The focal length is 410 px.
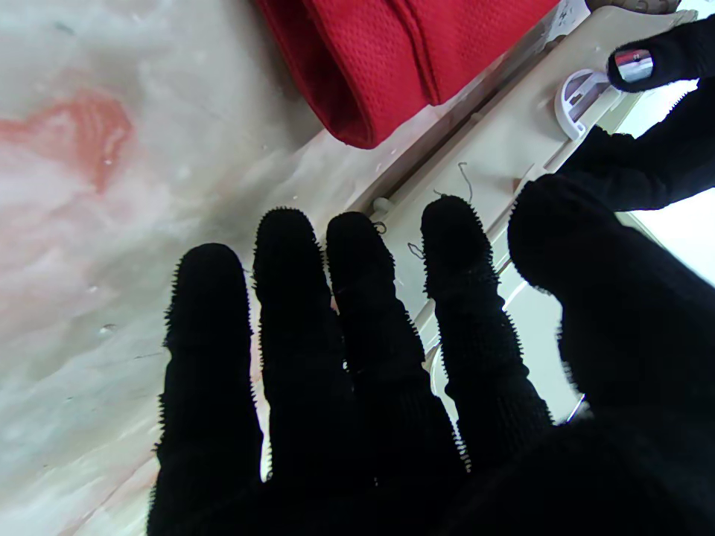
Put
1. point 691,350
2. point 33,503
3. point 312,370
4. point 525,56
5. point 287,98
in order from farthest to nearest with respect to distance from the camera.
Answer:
point 525,56 > point 33,503 > point 287,98 > point 312,370 > point 691,350

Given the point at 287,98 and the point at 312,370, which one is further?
the point at 287,98

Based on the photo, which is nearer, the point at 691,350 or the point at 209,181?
the point at 691,350

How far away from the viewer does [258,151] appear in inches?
5.40

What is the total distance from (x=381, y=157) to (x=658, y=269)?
6.14 inches

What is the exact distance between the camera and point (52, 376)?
138 millimetres

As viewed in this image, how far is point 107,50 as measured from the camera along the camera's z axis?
86mm

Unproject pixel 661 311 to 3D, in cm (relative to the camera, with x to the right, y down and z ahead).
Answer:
(4.7, 0.7, 5.8)

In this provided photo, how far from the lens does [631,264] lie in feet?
0.21

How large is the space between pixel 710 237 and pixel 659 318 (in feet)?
2.09

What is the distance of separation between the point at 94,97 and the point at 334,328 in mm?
72

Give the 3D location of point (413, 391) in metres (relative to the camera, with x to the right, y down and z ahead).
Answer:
(0.014, 0.031, 0.101)

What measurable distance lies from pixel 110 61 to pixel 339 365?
8.1 centimetres

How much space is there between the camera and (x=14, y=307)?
0.11 meters

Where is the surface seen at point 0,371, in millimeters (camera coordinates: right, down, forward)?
(-96, 28, 121)

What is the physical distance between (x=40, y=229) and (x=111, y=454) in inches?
5.74

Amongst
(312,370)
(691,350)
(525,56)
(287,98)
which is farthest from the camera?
(525,56)

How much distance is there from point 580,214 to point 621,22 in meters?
0.23

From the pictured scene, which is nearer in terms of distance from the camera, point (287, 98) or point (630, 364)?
point (630, 364)

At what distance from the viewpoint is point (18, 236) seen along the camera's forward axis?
0.10 m

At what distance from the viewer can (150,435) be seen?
0.22 metres

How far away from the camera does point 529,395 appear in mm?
96

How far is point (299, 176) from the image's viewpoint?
0.16m
